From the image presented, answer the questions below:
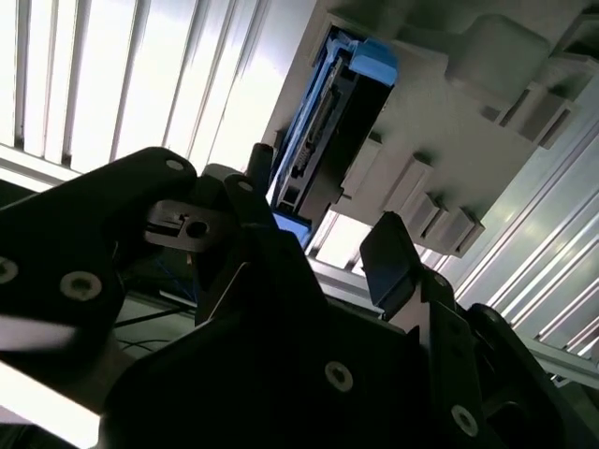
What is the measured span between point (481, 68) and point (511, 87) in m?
0.015

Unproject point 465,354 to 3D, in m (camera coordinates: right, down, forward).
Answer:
(0.039, 0.031, 0.086)

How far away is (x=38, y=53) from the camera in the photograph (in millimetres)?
279

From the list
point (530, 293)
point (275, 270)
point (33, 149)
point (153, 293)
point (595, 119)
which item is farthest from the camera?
point (153, 293)

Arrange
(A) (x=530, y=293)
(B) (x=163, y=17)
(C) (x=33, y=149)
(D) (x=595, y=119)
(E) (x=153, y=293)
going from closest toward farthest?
(B) (x=163, y=17) → (D) (x=595, y=119) → (C) (x=33, y=149) → (A) (x=530, y=293) → (E) (x=153, y=293)

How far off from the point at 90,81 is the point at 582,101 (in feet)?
1.256

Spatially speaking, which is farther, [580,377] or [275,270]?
[580,377]

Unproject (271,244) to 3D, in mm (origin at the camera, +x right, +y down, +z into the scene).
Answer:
(-6, 5, 89)

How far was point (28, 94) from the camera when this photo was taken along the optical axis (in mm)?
296

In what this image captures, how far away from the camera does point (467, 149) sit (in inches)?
11.76

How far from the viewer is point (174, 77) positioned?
0.285 meters

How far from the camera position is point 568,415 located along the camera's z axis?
9.2cm

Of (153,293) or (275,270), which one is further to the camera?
(153,293)

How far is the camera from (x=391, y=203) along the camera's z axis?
317 millimetres

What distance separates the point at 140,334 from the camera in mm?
1427

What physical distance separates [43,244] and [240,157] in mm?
257

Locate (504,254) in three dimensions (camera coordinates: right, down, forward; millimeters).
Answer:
(200, 32, 356)

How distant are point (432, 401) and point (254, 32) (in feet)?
0.879

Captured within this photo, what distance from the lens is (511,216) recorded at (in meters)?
0.334

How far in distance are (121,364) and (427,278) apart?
89 mm

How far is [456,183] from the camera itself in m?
0.314

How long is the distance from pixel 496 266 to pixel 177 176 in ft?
1.154

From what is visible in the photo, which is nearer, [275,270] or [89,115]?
[275,270]
